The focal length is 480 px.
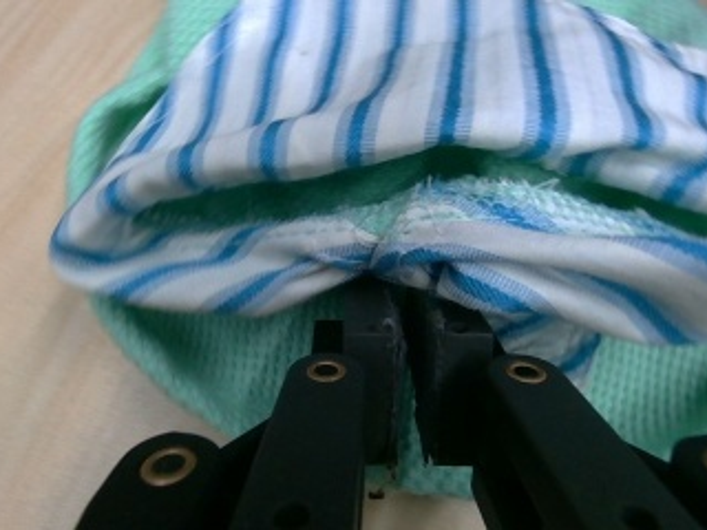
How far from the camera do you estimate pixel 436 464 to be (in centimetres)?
7.9

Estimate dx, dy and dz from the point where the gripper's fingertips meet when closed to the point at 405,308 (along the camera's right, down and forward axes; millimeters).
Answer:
(0, 1, -20)

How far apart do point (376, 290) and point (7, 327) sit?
0.090 m

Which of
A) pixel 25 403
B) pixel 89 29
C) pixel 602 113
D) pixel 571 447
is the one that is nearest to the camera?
pixel 571 447

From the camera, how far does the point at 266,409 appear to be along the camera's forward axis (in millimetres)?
91

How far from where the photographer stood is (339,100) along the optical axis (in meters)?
0.085

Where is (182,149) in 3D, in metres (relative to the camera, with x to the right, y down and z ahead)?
(-0.030, -0.020, 0.084)

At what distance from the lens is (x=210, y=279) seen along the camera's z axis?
0.085 meters

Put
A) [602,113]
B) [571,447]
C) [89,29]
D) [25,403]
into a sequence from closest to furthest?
[571,447] → [602,113] → [25,403] → [89,29]

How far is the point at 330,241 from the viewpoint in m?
0.085

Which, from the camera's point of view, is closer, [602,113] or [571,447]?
[571,447]

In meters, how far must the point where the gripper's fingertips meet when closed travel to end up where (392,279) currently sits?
0.026

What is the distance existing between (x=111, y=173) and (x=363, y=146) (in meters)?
0.046

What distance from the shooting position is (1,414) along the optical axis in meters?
0.107

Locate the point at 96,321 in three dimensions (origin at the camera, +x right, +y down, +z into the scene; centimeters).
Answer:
(-6.1, 1.3, 11.4)

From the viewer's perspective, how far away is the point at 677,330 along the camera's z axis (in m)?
0.081

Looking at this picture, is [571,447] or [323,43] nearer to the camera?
[571,447]

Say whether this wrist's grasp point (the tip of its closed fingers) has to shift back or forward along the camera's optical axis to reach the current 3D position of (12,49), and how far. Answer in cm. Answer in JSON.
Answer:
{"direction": "forward", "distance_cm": 2.5}

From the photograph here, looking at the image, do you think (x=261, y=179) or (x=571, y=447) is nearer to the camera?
(x=571, y=447)

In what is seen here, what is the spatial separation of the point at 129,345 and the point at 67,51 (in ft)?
0.317

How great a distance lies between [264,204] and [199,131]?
0.019 metres

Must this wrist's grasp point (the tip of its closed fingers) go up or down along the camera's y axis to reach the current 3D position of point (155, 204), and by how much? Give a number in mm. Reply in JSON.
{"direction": "up", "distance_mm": 19}

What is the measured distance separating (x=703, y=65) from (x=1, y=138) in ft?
0.555

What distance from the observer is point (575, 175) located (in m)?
0.083

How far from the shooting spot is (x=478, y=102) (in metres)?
0.078

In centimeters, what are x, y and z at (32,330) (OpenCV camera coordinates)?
(-7.6, 1.5, 11.3)
